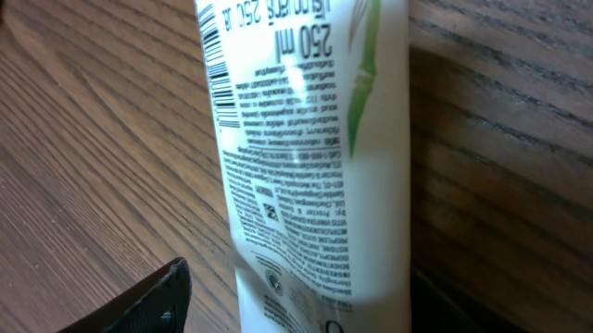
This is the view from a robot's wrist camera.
In the wrist view, the vertical jog that puts the tool tip in line with the white tube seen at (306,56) is 6.7 centimeters up.
